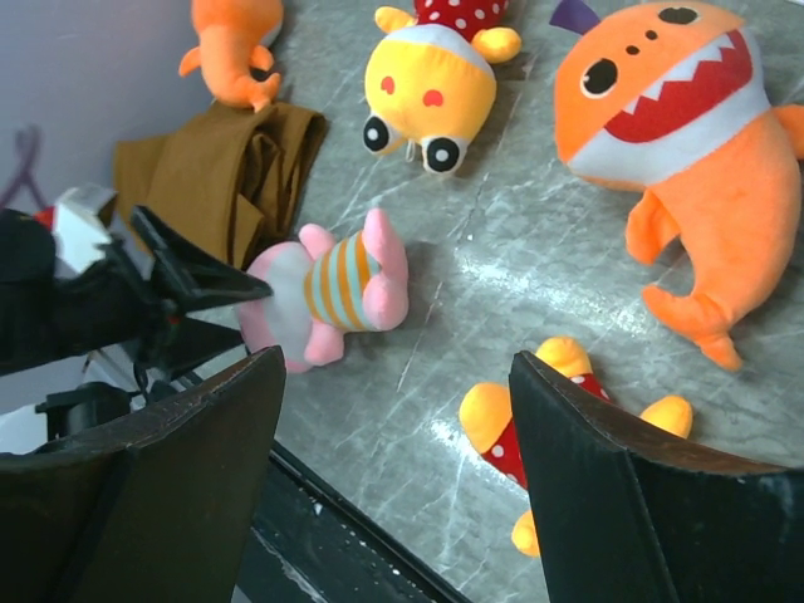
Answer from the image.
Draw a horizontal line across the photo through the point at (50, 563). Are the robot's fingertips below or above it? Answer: Above.
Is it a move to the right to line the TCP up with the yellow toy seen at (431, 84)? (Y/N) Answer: Y.
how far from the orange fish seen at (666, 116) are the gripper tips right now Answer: 22.4 centimeters.
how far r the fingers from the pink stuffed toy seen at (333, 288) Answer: 26.9 centimeters.
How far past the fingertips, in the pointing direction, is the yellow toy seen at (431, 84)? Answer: 29.9 centimeters.
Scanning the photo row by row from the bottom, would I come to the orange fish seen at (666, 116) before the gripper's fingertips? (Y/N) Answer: N.
